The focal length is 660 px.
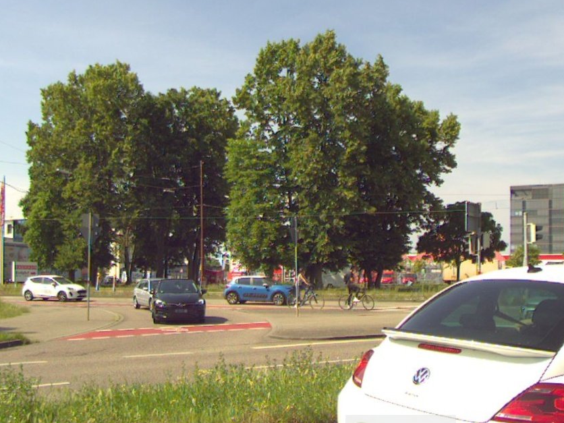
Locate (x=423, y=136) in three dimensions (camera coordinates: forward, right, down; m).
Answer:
(64.84, 13.09, -6.67)

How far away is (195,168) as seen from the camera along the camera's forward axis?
226 ft

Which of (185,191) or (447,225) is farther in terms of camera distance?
(185,191)

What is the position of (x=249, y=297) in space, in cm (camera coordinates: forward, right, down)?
(3626, -184, 450)

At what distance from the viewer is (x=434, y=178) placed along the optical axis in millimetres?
63020

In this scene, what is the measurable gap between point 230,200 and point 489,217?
2623 centimetres

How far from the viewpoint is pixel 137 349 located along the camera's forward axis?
12702 millimetres

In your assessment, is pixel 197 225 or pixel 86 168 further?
pixel 197 225

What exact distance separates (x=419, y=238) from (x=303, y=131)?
17.4m

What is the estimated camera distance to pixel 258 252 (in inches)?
2296

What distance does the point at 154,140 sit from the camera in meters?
67.9

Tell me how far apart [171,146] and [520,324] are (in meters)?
65.8

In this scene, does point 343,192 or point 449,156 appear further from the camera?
point 449,156

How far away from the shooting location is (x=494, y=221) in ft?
217

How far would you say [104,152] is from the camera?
6682 centimetres

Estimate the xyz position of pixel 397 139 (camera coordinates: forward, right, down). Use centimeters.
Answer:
(5967, 982, -598)

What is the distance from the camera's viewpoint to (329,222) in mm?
58036

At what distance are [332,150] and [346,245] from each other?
10717 millimetres

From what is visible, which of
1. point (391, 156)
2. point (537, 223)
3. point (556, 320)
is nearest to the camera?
point (556, 320)

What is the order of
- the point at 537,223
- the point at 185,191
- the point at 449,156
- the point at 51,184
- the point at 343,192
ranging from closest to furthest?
the point at 537,223 < the point at 343,192 < the point at 449,156 < the point at 51,184 < the point at 185,191

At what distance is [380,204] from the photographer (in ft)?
221

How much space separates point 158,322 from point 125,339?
5.21 metres

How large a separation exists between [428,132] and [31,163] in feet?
137
